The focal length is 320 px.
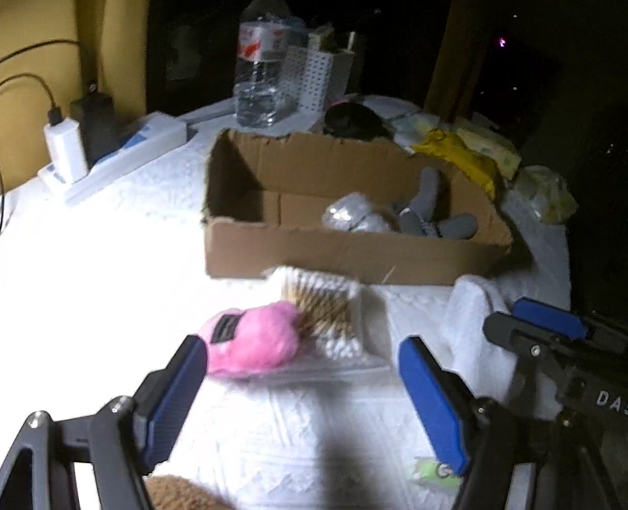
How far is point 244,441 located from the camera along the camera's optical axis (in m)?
0.16

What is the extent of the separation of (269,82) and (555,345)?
0.43m

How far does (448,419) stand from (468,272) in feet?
0.74

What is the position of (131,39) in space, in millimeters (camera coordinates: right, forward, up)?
(-197, 244, 238)

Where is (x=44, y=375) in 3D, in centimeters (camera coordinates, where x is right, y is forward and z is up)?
(-18.2, 14.5, -8.2)

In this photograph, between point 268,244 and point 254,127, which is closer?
point 268,244

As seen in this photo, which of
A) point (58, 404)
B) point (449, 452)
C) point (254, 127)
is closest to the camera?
point (449, 452)

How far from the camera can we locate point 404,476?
162 mm

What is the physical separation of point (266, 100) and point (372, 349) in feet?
1.18

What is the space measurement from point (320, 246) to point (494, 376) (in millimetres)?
147

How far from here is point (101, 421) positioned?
59mm

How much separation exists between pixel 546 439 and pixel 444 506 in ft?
0.49

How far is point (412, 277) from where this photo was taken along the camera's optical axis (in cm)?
26.5

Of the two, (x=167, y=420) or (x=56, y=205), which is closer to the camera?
(x=167, y=420)

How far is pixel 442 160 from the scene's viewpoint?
32.4 centimetres

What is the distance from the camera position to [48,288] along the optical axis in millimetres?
188

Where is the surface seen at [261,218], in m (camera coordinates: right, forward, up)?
(-0.048, 0.288, 0.034)

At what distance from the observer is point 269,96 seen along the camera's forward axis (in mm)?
404

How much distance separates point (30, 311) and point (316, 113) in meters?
0.48

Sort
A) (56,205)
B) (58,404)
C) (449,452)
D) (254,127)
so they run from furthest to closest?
(254,127) > (56,205) > (58,404) > (449,452)

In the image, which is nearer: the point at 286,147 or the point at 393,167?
the point at 286,147

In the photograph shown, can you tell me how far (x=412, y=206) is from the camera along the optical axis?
305 mm

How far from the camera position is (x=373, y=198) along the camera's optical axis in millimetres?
343
